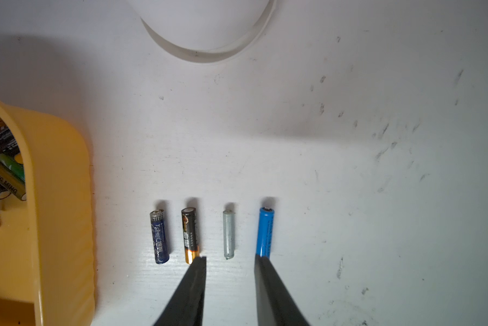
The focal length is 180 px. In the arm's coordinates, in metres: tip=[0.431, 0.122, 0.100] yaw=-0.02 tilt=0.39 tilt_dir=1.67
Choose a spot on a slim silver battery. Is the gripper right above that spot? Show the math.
Slim silver battery: pixel (228, 216)
Where the gripper would land: (232, 210)
Offset right in the image ~ -0.004 m
Offset up in the image ~ -0.005 m
Image right, in the arm's axes = (cos(yaw), sin(yaw)) = (cos(-0.02), sin(-0.02)) = (1.000, -0.020)
Image up, in the arm's axes = (-sin(yaw), cos(yaw)) = (0.020, 1.000)
Move = offset right * image right + offset up * image up = -0.004 * (1.000, -0.020) + (-0.005) * (0.020, 1.000) = (-0.004, -0.005) m
Target = tip + move = (0.431, 0.122) + (-0.004, -0.005) = (0.427, 0.117) m
Distance to move = sqrt((-0.004)**2 + (-0.005)**2) = 0.006 m
Lined up (within 0.02 m)? 0.006 < 0.02, so yes
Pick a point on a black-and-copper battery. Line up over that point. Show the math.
Black-and-copper battery: pixel (189, 215)
Where the gripper would land: (232, 210)
Offset right in the image ~ -0.041 m
Offset up in the image ~ -0.003 m
Image right, in the arm's axes = (cos(yaw), sin(yaw)) = (cos(-0.02), sin(-0.02)) = (1.000, -0.020)
Image up, in the arm's axes = (-sin(yaw), cos(yaw)) = (0.020, 1.000)
Move = offset right * image right + offset up * image up = -0.041 * (1.000, -0.020) + (-0.003) * (0.020, 1.000) = (-0.041, -0.002) m
Target = tip + move = (0.431, 0.122) + (-0.041, -0.002) = (0.390, 0.120) m
Distance to move = sqrt((-0.041)**2 + (-0.002)**2) = 0.041 m
Lined up to begin with (within 0.02 m)? 0.041 >= 0.02, so no
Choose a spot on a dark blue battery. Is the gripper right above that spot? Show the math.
Dark blue battery: pixel (161, 256)
Where the gripper would land: (232, 210)
Offset right in the image ~ -0.069 m
Offset up in the image ~ -0.042 m
Image right, in the arm's axes = (cos(yaw), sin(yaw)) = (cos(-0.02), sin(-0.02)) = (1.000, -0.020)
Image up, in the arm's axes = (-sin(yaw), cos(yaw)) = (0.020, 1.000)
Move = offset right * image right + offset up * image up = -0.069 * (1.000, -0.020) + (-0.042) * (0.020, 1.000) = (-0.070, -0.041) m
Target = tip + move = (0.431, 0.122) + (-0.070, -0.041) = (0.361, 0.081) m
Distance to move = sqrt((-0.070)**2 + (-0.041)**2) = 0.081 m
Lined up (within 0.02 m)? 0.081 >= 0.02, so no
